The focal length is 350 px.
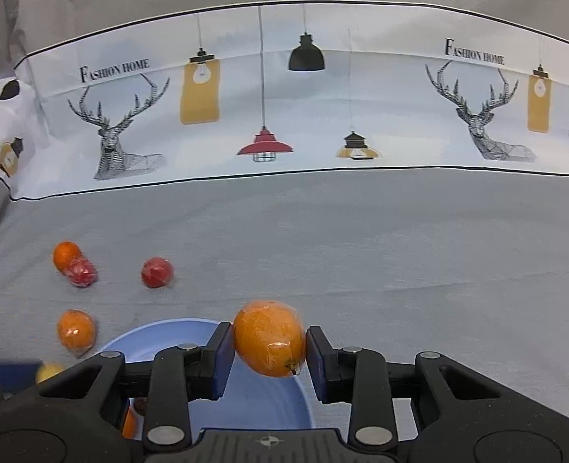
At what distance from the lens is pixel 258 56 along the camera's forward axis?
507 mm

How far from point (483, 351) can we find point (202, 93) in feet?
1.69

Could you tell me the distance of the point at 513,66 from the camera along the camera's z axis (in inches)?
19.71

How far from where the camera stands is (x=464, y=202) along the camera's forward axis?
42.0 cm

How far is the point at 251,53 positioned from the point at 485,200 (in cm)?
40.7

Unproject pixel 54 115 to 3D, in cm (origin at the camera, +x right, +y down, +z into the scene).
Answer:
(-42.3, -22.3, 53.1)

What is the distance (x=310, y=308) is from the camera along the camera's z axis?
0.32 meters

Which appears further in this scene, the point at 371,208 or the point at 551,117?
the point at 551,117

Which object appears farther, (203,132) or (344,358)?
(203,132)

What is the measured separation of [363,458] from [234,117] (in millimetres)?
537

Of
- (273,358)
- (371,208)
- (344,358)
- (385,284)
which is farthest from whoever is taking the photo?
(371,208)

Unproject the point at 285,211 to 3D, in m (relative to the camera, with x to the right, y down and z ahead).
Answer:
(0.001, -0.024, 0.420)

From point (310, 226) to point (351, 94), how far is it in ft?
0.86

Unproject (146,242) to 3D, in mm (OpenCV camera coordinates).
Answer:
(-162, 11, 394)

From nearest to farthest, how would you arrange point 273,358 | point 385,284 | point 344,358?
point 344,358
point 273,358
point 385,284

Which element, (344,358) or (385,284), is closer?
(344,358)

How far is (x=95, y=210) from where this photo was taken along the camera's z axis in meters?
0.44

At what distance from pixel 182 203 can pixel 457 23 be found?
53.2cm

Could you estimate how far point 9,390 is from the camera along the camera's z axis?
0.465 feet

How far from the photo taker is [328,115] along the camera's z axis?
53.9cm

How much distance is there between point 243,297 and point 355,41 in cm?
42.8

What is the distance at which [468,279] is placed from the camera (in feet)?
1.08

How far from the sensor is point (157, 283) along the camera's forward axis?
34.1cm
